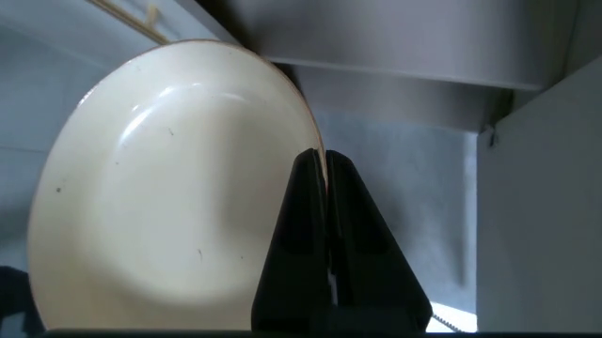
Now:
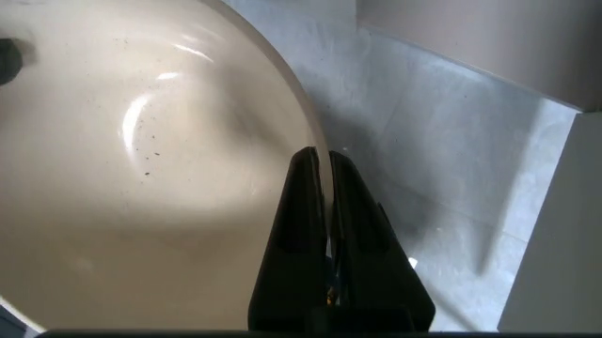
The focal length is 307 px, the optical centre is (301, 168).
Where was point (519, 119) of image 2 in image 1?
[452, 150]
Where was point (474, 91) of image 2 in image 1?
[412, 135]
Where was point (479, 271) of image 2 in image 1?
[461, 283]
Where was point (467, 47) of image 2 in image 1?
[389, 107]
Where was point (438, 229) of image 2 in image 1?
[416, 250]
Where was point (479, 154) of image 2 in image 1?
[430, 182]
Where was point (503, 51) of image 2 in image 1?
[415, 105]
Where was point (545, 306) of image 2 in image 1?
[485, 291]
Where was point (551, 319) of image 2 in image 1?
[487, 299]
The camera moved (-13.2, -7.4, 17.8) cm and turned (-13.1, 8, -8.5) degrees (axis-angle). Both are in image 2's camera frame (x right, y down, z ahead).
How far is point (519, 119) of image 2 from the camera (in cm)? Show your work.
Match in image 1: (452, 150)
Lens distortion: small
Corrected for the turn = (452, 150) rotated by (13.1, -8, 8.5) degrees = (412, 100)
Parallax in x = 412 - 519 = -107 px
Pixels from centre = 412 - 301 = 111 px
Depth = (focal length * move right - pixels from centre * move ahead) / parallax = (307 * (-13.2) - 111 * 17.8) / (-107) = (-4052.4 - 1975.8) / (-107) = -6028.2 / (-107) = 56.3 cm
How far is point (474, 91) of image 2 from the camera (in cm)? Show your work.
Match in image 1: (412, 135)
Lens distortion: small
Corrected for the turn = (412, 135) rotated by (13.1, -8, 8.5) degrees = (378, 78)
Parallax in x = 378 - 474 = -96 px
Pixels from centre = 378 - 301 = 77 px
Depth = (focal length * move right - pixels from centre * move ahead) / parallax = (307 * (-13.2) - 77 * 17.8) / (-96) = (-4052.4 - 1370.6) / (-96) = -5423 / (-96) = 56.5 cm
